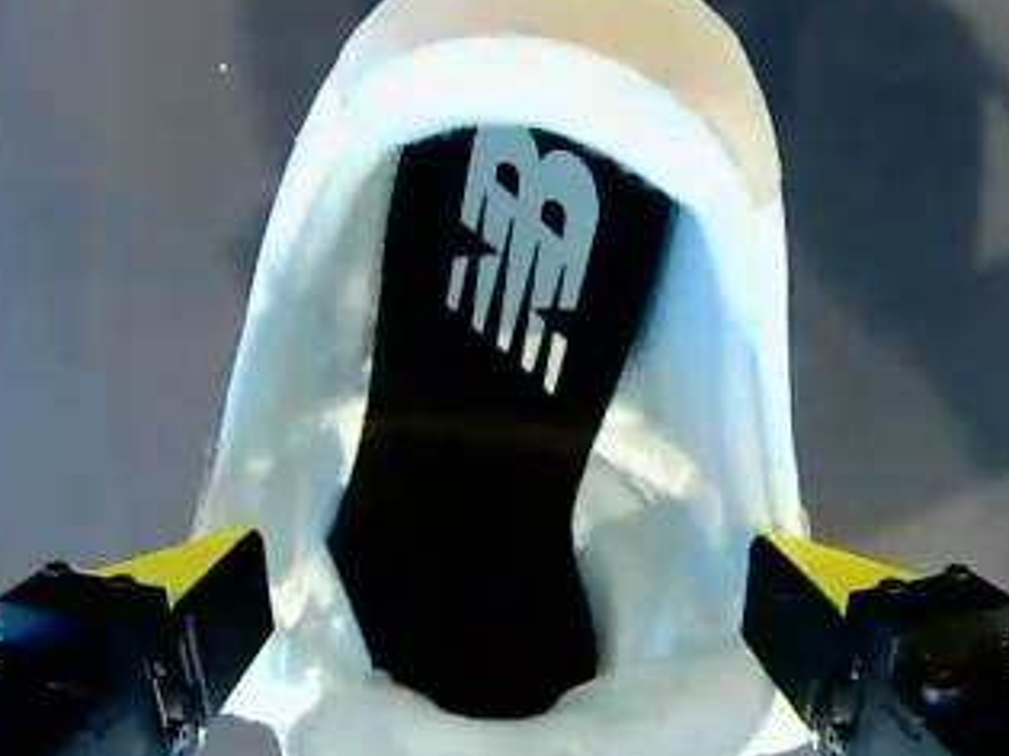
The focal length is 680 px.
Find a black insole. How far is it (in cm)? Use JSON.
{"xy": [526, 245], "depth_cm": 14.2}
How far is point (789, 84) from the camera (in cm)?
17.1
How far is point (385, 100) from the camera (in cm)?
8.0
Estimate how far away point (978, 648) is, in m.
0.057
